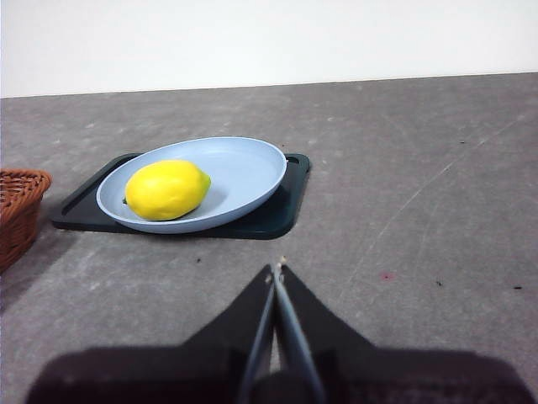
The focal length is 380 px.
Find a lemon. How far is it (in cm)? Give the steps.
Position in the image: (165, 189)
Endpoints: (125, 190), (207, 190)
Size in pixels = 207 - 125 = 82 px
Real size ≈ 7.4 cm
Depth = focal length × real size / size in pixels = 380 × 7.4 / 82 = 34.3 cm
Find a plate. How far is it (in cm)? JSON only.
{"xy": [245, 167], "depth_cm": 45.0}
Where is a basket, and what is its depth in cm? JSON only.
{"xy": [23, 187], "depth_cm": 38.0}
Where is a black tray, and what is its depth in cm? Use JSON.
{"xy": [271, 220], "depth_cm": 36.6}
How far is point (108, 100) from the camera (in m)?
0.80
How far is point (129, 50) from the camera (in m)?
0.79
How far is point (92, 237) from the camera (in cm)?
38.3
